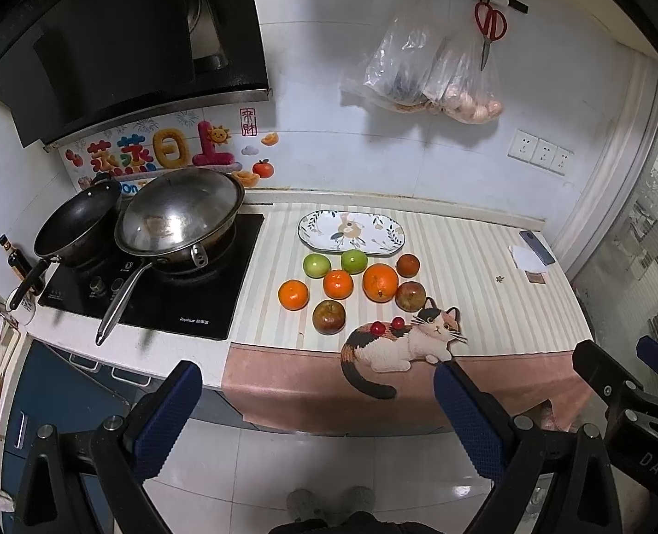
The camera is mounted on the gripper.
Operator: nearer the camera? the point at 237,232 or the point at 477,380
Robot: the point at 477,380
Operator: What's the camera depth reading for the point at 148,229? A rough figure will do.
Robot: 48 cm
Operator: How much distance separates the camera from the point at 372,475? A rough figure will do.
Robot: 95 cm
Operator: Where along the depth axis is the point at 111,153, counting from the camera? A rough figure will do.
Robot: 67 cm
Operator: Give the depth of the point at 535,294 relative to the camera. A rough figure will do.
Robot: 65 cm
